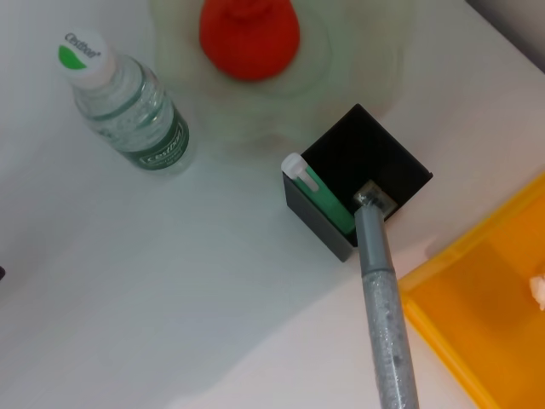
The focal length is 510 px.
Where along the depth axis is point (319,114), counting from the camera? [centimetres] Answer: About 46cm.
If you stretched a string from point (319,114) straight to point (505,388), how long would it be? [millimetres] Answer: About 272mm.
